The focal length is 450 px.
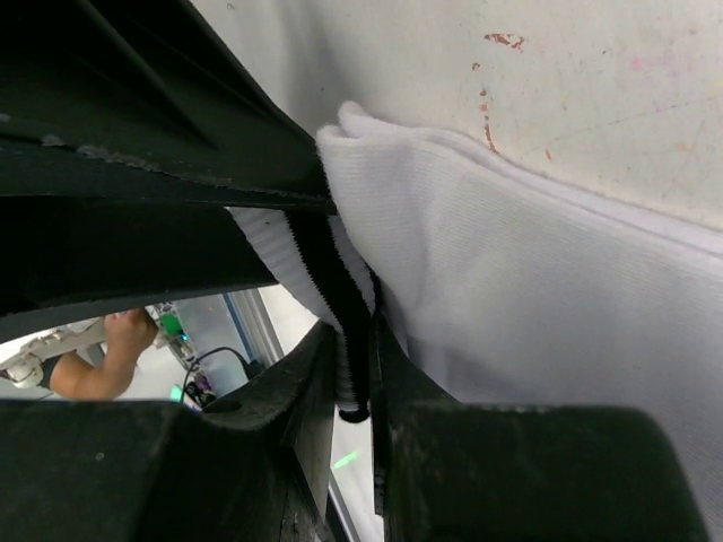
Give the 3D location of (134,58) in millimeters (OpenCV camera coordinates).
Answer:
(-47, -42, 87)

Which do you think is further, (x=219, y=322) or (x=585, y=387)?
(x=219, y=322)

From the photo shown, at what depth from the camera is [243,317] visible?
34.8cm

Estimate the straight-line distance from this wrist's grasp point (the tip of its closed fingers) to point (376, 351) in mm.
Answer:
43

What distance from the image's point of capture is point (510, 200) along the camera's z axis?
94mm

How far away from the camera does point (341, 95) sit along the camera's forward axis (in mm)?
131

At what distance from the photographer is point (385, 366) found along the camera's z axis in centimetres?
9.7

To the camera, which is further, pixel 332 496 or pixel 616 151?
pixel 332 496

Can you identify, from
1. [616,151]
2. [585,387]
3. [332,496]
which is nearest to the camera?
[616,151]

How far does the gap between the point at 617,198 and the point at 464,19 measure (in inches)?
1.81

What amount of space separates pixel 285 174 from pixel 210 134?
0.02 metres

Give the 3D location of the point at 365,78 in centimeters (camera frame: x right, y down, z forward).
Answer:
(-0.1, -5.1, 11.9)

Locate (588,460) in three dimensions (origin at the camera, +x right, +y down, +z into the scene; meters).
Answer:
(0.016, 0.014, 0.031)

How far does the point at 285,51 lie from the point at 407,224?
0.258 feet

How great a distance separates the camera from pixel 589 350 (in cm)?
9.4

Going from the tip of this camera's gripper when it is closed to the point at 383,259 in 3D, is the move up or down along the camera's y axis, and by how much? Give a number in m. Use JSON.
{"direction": "up", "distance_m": 0.021}

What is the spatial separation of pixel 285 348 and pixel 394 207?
0.670 ft

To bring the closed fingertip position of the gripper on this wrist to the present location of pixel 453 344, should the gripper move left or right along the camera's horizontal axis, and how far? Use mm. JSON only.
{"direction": "right", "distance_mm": 30}

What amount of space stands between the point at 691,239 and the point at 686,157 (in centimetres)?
1.3

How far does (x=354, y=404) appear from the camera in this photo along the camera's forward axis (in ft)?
0.45

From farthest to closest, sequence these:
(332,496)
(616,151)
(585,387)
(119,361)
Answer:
(119,361), (332,496), (585,387), (616,151)

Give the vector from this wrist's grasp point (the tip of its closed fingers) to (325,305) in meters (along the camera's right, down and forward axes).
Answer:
(-0.007, -0.008, -0.022)

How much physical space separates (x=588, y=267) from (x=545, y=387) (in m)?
0.04

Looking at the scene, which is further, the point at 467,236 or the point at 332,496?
the point at 332,496

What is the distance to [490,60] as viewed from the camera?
8.7 cm

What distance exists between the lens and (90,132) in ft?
0.26

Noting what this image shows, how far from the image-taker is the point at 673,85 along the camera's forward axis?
0.06m
